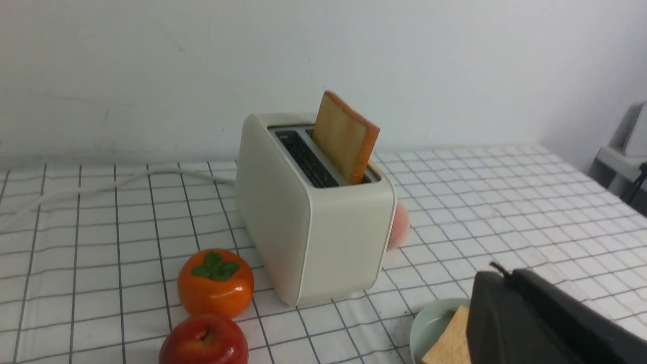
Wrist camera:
1. From this vantage point, how far off is the toaster at (313,232), in centimetres?
47.0
2. Please compute the straight-line distance between the spot at (2,91) and the toaster at (313,232). [centimetres]
48.5
3. I'm trying to figure out if the spot at (69,144) or the spot at (530,118) is closer to the camera. Which?
spot at (69,144)
